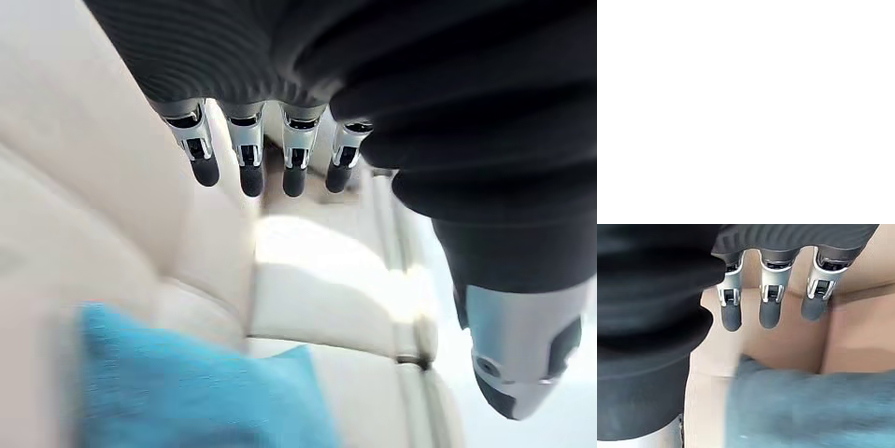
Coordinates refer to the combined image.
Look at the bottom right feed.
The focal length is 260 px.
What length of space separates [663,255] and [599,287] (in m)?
0.014

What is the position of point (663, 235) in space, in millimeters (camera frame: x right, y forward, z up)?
(-16, 52, 19)

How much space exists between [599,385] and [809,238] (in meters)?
0.077

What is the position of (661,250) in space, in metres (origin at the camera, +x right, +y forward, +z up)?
(-0.017, 0.053, 0.017)

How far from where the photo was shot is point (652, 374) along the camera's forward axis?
0.202 ft

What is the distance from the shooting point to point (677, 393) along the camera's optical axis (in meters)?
0.071

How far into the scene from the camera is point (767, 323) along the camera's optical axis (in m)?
0.198

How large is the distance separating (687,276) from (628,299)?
0.54 inches

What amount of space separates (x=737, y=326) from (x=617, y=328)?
5.52 inches

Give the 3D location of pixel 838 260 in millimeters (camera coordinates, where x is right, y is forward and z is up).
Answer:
(42, 128, 34)

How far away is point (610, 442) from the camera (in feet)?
0.208

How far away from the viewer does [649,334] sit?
0.188ft

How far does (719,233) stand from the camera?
7.4 cm

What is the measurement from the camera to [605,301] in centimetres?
4.9

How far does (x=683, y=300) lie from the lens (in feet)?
0.199

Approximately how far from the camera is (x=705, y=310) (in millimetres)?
74

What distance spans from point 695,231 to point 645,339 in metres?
0.026
